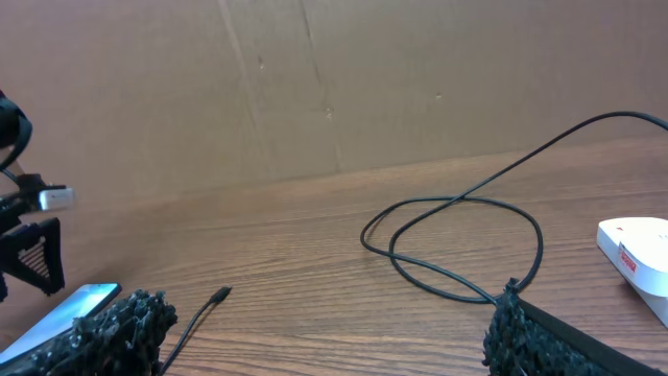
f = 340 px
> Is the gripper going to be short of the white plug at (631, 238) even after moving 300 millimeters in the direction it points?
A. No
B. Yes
A.
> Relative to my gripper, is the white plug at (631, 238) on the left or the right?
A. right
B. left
A.
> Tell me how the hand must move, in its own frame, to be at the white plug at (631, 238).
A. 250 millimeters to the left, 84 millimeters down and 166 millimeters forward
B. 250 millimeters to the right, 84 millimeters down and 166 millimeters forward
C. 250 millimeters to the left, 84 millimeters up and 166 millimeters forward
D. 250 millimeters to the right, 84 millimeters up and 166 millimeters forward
B.
